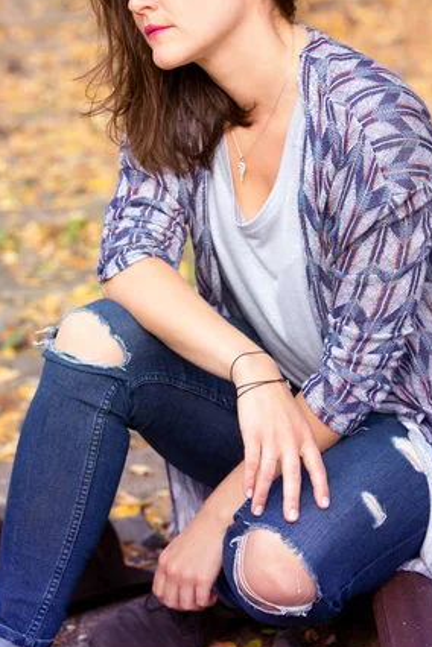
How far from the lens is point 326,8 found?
7.92 m

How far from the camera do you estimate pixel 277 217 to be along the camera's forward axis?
2320 millimetres

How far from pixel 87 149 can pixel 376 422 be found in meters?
3.93

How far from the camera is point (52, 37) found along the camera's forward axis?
25.7 feet

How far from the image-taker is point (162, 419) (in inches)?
93.3

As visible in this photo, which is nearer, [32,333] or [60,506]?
[60,506]

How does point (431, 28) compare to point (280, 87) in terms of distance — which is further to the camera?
point (431, 28)

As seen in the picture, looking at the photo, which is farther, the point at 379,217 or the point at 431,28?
the point at 431,28

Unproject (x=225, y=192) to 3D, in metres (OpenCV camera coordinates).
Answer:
(0.02, -0.25, 2.44)

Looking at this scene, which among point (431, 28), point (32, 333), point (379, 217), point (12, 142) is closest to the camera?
point (379, 217)

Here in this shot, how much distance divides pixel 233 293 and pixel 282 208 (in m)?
0.31

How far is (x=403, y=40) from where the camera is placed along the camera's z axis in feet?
24.2

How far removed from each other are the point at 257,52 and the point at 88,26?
597 centimetres

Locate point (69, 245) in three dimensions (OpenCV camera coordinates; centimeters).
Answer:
(-57, -30, 490)

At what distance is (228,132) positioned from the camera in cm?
247

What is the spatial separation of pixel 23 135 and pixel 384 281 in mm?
4282

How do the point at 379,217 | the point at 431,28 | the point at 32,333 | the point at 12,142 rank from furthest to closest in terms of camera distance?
1. the point at 431,28
2. the point at 12,142
3. the point at 32,333
4. the point at 379,217

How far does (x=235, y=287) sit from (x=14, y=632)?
0.78m

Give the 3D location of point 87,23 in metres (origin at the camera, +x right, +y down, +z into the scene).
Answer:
(-0.83, -1.94, 8.13)

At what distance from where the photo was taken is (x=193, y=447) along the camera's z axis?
8.00ft

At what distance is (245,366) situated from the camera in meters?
2.24

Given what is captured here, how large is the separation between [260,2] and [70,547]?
1.05 m

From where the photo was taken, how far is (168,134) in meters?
2.45
